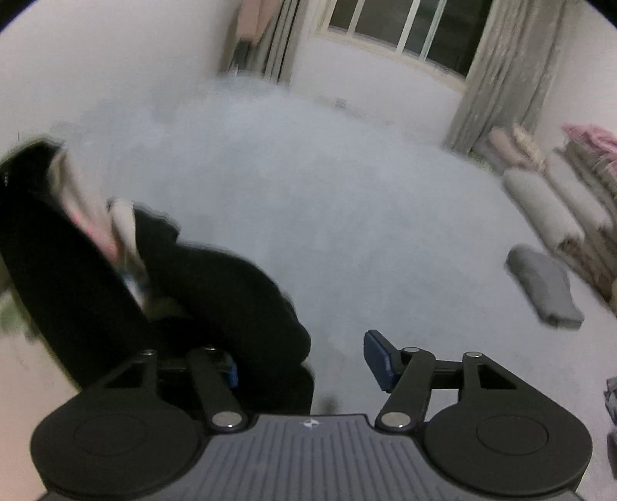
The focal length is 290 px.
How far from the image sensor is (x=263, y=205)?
1.246ft

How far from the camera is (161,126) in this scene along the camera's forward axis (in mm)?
547

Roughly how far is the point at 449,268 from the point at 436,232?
0.334 feet

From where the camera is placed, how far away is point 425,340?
0.27 metres

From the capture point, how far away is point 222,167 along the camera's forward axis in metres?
0.45

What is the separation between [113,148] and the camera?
16.34 inches

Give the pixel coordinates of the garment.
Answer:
[185,293]

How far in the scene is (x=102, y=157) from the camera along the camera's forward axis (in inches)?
15.05

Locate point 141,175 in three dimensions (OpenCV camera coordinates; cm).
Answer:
(-25.8, -14.0, 36.6)

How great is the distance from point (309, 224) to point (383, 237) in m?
0.11

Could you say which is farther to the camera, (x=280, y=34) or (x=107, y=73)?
(x=280, y=34)

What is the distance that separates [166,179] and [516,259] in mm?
611

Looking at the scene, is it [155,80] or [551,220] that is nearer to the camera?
[551,220]

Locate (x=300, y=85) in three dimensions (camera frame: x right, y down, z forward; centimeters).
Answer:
(-8.6, -150.4, 203.5)

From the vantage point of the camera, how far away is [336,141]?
2.459 feet

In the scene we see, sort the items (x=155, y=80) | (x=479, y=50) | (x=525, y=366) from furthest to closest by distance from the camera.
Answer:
1. (x=479, y=50)
2. (x=155, y=80)
3. (x=525, y=366)

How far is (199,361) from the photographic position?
7.9 centimetres

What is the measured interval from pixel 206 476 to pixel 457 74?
107.82 inches
